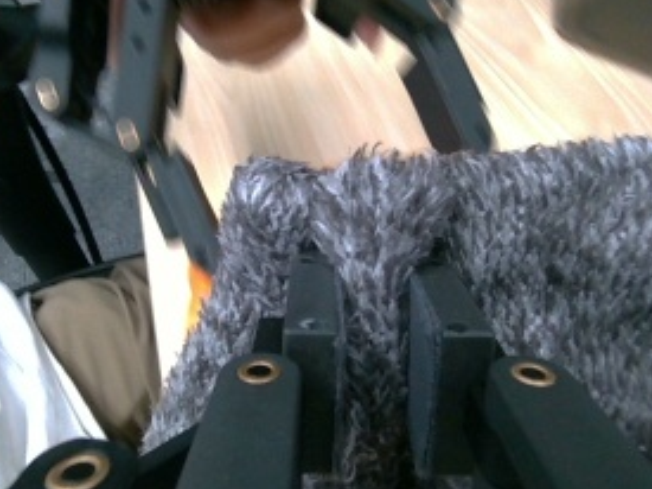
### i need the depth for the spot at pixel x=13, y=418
269 mm

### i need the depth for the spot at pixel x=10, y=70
309 mm

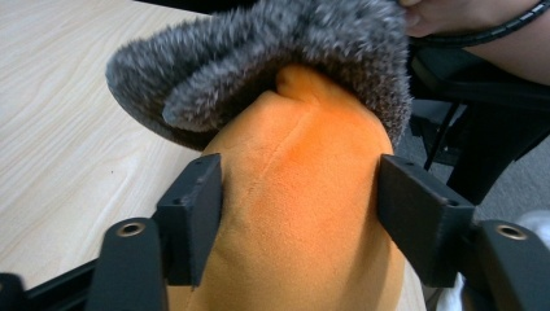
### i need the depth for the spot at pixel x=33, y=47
328 mm

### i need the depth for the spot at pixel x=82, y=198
202 mm

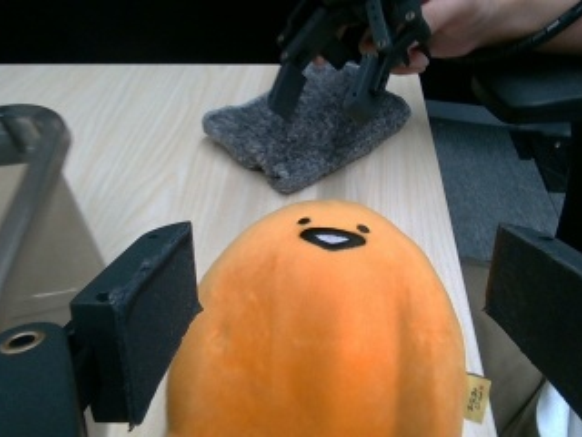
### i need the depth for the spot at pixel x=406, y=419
128 mm

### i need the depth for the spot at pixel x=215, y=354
144 mm

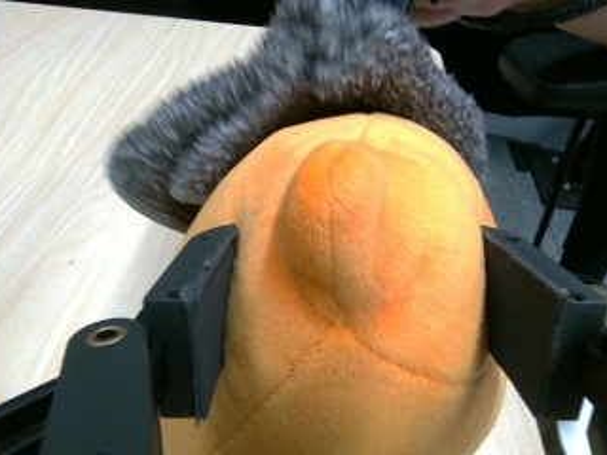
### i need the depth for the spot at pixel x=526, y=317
72 mm

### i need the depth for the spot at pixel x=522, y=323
73 mm

